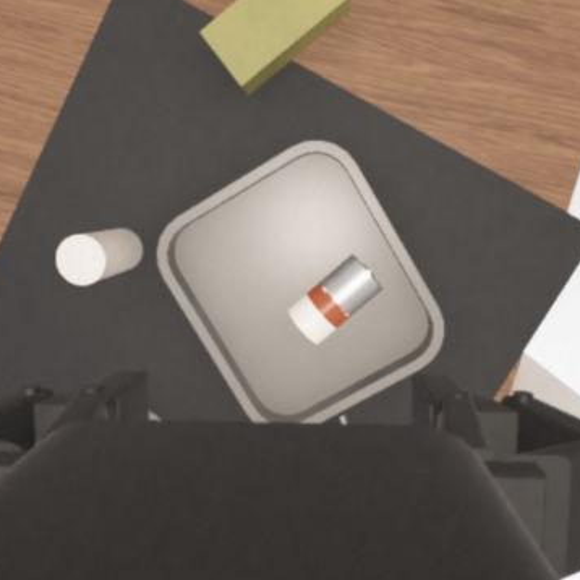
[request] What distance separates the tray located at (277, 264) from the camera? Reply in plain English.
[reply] Roughly 41.6 centimeters.
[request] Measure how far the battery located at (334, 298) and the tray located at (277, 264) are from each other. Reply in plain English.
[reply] They're about 5.6 centimeters apart.
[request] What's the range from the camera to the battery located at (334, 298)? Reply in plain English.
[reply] Approximately 38.4 centimeters.
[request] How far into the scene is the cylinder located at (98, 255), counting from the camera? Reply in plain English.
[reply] I'd estimate 35.1 centimeters.
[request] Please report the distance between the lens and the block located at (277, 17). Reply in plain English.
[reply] Roughly 35.7 centimeters.
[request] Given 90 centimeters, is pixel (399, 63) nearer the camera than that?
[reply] yep
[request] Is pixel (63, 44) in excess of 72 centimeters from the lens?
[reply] nope
